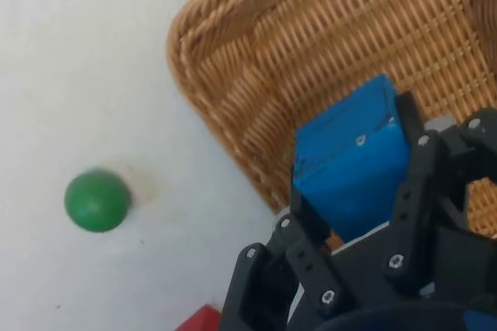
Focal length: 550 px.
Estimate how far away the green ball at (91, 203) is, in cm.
37.8
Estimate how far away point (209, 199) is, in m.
0.431
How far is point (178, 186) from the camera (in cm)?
42.4
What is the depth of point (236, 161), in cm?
34.0
